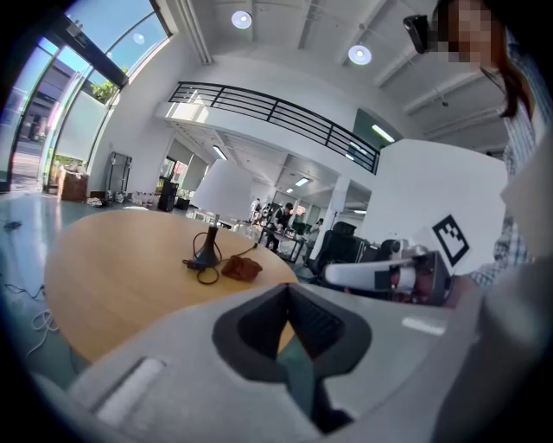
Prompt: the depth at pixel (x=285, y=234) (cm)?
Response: approx. 286.3 centimeters

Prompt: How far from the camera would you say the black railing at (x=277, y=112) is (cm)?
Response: approx. 249.0 centimeters

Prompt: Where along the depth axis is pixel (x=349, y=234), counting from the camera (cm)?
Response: approx. 154.2 centimeters

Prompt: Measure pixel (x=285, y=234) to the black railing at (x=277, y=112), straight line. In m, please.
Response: approx. 2.828 meters

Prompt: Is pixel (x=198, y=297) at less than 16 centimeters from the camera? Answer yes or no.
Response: no

